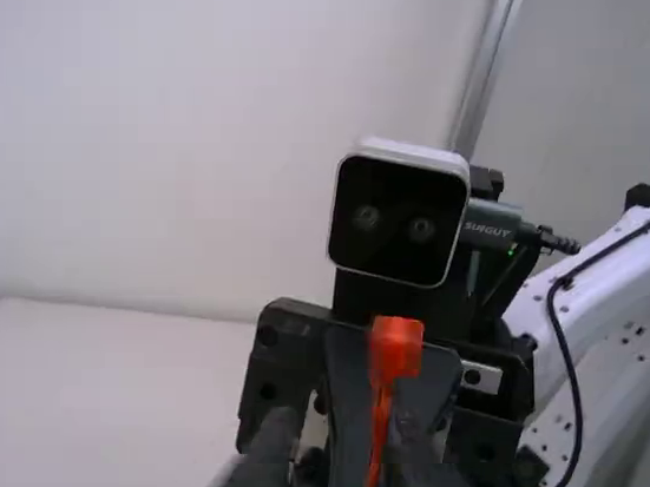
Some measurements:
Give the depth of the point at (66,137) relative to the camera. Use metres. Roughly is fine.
0.80 m

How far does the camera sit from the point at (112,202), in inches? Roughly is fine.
33 in

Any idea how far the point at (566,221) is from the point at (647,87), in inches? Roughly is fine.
12 in

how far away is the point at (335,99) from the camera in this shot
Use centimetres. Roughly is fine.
83 cm

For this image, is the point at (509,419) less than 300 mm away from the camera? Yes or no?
yes

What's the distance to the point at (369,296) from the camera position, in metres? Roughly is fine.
0.17 m

